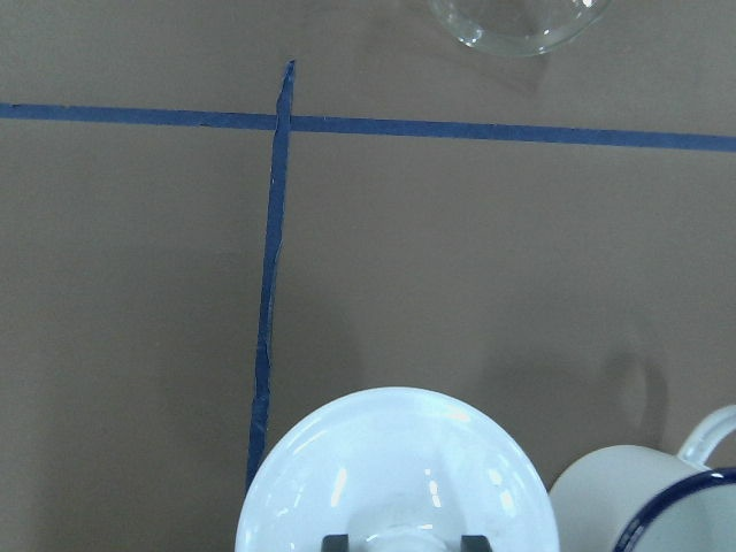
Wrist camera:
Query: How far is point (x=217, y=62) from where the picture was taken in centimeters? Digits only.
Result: 32.9
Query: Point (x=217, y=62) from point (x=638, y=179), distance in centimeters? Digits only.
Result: 26.4
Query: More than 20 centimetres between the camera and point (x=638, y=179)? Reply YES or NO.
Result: YES
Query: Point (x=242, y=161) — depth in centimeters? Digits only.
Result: 32.1
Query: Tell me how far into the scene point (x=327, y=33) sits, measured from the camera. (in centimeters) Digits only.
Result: 33.0
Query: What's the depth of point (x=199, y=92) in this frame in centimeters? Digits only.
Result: 32.7
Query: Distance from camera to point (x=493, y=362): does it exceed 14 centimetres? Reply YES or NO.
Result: YES
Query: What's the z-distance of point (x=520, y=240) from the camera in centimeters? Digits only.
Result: 31.3
